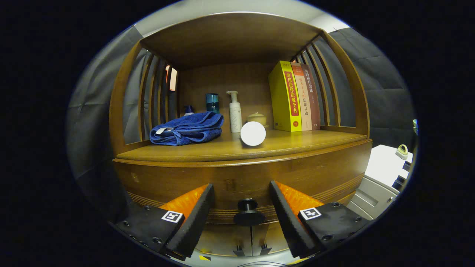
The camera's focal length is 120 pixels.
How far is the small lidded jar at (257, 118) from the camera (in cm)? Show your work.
Actual size ~ 7.8 cm
Edge pixels: (248, 115), (266, 121)
Size in the image = sqrt((266 - 248)**2 + (121 - 115)**2) = 19 px
Depth = focal length * actual size / size in the image = 120 * 7.8 / 19 = 49.3 cm
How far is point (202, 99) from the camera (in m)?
0.540
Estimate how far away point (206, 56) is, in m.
0.429
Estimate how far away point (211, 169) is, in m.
0.153
